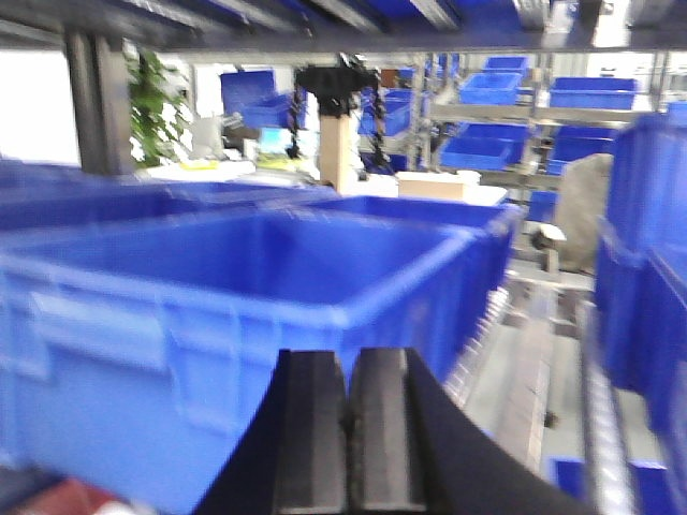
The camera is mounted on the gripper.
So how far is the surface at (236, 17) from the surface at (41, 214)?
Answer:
26.5 inches
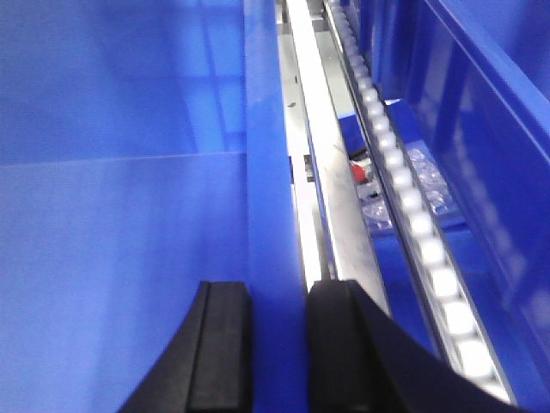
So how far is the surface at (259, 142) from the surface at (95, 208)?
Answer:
7.7 inches
